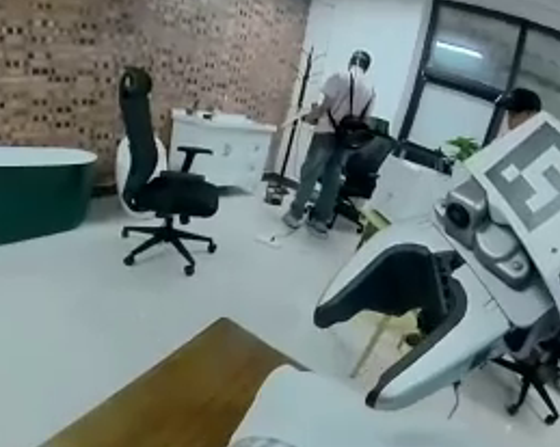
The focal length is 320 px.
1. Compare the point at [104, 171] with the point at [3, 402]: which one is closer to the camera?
the point at [3, 402]
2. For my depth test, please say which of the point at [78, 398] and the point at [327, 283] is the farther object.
the point at [327, 283]
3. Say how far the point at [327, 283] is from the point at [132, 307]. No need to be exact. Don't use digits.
one hundred forty-two centimetres
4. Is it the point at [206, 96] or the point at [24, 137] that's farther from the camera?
the point at [206, 96]
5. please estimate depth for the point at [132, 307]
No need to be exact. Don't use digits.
one hundred fifty-one centimetres
